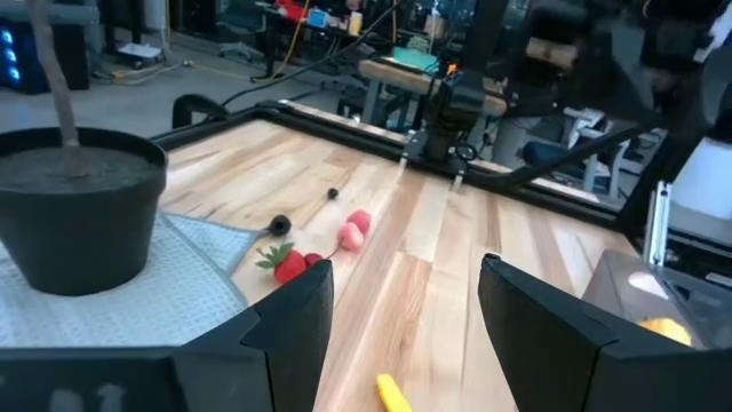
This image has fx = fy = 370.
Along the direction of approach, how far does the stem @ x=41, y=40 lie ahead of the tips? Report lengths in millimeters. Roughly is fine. approx. 152 millimetres
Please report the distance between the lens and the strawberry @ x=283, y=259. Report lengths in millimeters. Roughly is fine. approx. 345 millimetres
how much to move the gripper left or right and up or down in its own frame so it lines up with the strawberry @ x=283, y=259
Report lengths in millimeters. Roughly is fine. 92 millimetres to the left / 106 millimetres down
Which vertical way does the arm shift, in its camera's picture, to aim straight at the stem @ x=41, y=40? up
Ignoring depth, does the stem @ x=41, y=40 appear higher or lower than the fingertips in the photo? higher
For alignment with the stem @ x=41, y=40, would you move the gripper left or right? left
